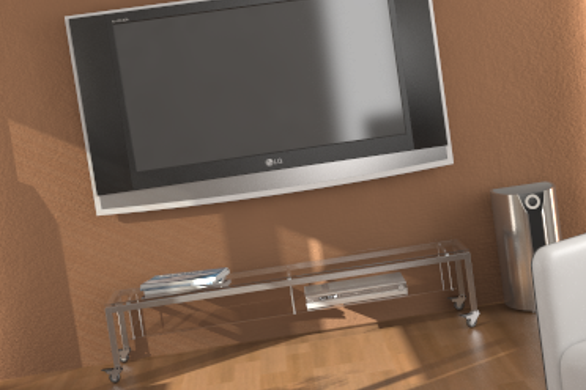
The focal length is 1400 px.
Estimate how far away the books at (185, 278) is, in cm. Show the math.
Endpoints: (141, 285), (228, 276)
Real size ≈ 38.1 cm
Size in pixels = sqrt((228 - 141)^2 + (285 - 276)^2) = 87 px
Distance from the camera = focal length * real size / size in pixels = 1400 * 38.1 / 87 = 613.1 cm
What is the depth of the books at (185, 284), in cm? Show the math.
Endpoints: (140, 288), (228, 277)
Real size ≈ 38.3 cm
Size in pixels = sqrt((228 - 140)^2 + (288 - 277)^2) = 89 px
Distance from the camera = focal length * real size / size in pixels = 1400 * 38.3 / 89 = 602.5 cm
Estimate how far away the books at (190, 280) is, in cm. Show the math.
Endpoints: (140, 287), (228, 277)
Real size ≈ 38.6 cm
Size in pixels = sqrt((228 - 140)^2 + (287 - 277)^2) = 89 px
Distance from the camera = focal length * real size / size in pixels = 1400 * 38.6 / 89 = 607.2 cm
